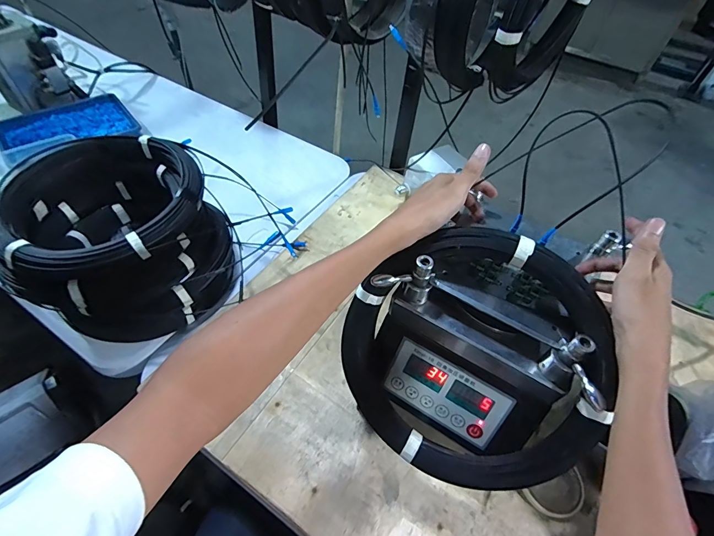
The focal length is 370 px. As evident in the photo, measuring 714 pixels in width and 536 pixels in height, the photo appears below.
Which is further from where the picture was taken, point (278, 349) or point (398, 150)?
point (398, 150)

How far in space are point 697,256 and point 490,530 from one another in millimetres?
2266

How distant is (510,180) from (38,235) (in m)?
2.07

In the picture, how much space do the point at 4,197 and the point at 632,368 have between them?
2.868 ft

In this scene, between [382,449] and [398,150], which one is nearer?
[382,449]

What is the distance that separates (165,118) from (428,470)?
1231 millimetres

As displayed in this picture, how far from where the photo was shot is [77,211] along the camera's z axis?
0.72 meters

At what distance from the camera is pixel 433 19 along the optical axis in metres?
0.62

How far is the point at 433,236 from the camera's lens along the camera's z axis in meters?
0.42

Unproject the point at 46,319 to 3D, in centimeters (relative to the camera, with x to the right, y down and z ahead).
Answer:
(-48.7, 8.0, 58.2)

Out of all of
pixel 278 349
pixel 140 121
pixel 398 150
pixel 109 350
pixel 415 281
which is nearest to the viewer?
pixel 278 349

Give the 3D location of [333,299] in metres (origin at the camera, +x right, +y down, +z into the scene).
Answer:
(-0.024, 0.031, 0.366)

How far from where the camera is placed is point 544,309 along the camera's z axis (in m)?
0.41

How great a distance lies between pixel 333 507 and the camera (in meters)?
0.52

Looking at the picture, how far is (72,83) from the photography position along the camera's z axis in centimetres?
114.9

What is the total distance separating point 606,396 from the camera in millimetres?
360

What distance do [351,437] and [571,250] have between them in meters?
0.41

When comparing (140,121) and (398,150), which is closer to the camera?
(398,150)

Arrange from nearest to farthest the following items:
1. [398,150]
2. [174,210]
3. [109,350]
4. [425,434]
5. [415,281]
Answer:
[415,281] < [425,434] < [174,210] < [109,350] < [398,150]

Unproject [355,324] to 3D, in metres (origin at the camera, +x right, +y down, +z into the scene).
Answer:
(-0.002, 0.071, 0.468)

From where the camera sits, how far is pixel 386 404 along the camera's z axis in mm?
495

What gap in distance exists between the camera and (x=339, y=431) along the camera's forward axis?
578mm

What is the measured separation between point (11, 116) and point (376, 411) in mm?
1367
